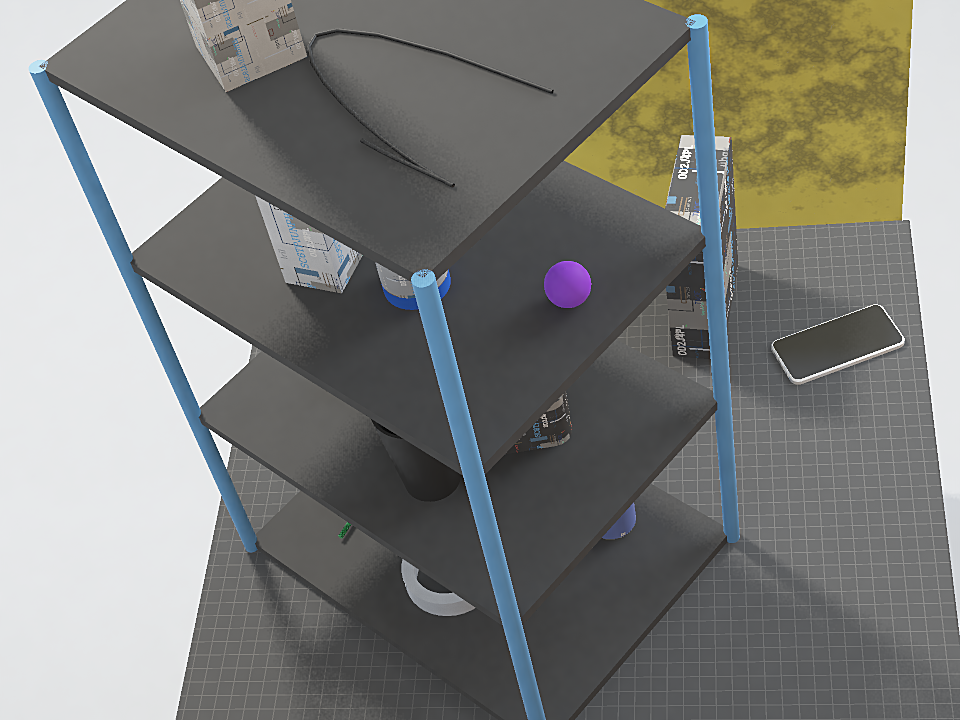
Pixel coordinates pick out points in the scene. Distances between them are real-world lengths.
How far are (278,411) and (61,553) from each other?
1.40 meters

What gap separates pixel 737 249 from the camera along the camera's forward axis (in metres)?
2.08

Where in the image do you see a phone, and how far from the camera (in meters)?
(837, 344), 1.988 meters

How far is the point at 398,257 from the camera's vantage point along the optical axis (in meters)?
1.21

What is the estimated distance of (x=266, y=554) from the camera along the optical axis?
1923mm

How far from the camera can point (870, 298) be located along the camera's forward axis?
2036mm

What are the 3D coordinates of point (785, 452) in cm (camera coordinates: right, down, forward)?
(33.9, 10.3, 191.2)

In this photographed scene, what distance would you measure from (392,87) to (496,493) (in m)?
0.47

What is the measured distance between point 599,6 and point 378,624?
2.512 feet

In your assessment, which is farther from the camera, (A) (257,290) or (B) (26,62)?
(B) (26,62)

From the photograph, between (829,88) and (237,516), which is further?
(829,88)

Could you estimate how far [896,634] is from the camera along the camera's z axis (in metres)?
1.75

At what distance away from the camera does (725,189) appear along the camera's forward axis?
1.92 meters

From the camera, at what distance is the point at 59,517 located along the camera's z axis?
3.05 metres

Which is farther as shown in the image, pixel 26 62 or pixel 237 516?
pixel 26 62

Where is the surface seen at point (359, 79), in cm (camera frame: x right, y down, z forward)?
(-9.3, -21.8, 133.6)

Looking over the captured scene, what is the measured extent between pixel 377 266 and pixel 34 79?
0.32 m

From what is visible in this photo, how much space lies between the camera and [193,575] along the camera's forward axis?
2.93 meters
